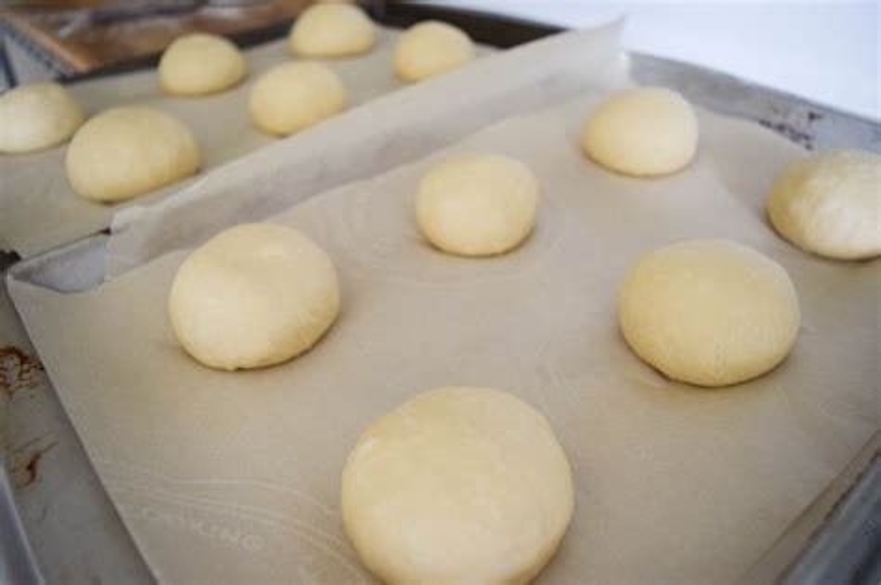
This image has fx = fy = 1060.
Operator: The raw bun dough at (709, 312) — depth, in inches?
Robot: Somewhere near 17.3 inches.
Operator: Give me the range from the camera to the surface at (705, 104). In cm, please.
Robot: I'd say 64.5 centimetres.
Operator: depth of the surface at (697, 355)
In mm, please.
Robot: Around 434 millimetres.
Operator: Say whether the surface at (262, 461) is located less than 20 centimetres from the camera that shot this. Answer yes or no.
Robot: no
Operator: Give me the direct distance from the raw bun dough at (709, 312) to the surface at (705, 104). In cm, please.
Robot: Roughly 24.5 centimetres.
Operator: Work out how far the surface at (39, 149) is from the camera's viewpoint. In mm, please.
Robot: 653 millimetres from the camera.
